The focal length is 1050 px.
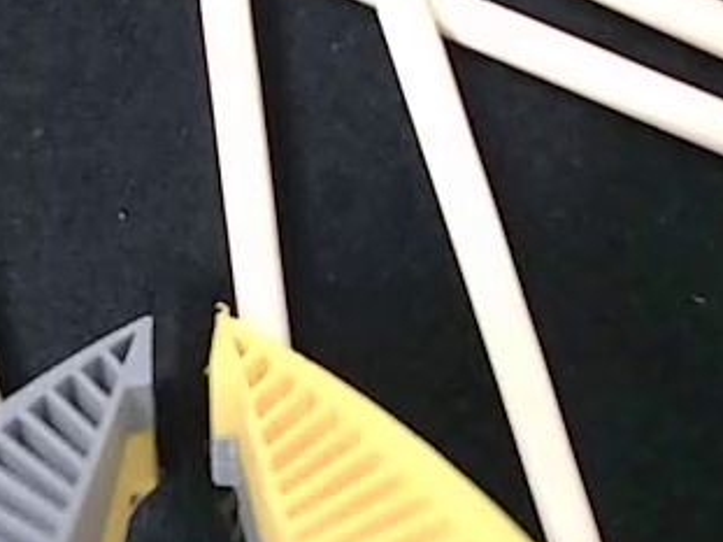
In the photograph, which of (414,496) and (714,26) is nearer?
(414,496)

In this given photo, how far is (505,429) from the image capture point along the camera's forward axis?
5.07 inches

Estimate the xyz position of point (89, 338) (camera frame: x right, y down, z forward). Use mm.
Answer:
(-33, 8, 127)

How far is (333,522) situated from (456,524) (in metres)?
0.010

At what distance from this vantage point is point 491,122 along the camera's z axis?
126 mm

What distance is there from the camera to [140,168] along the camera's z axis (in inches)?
4.94

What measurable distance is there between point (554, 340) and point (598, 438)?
0.040 ft

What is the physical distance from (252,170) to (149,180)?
14mm

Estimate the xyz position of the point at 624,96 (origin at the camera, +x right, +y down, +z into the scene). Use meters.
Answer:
(0.029, -0.020, 0.123)

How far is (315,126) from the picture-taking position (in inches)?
4.94

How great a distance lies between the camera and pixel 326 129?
0.126 m

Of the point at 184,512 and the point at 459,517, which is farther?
the point at 184,512

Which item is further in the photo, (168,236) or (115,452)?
(168,236)

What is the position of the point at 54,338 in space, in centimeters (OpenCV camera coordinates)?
(-3.7, 0.8, 12.7)

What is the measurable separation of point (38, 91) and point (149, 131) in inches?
0.58

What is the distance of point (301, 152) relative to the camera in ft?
0.413

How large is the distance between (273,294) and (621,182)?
0.042 meters

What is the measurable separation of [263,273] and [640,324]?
0.044m

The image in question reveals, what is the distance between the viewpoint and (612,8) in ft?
0.412

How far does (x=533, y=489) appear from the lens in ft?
0.411

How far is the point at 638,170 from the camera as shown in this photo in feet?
0.417
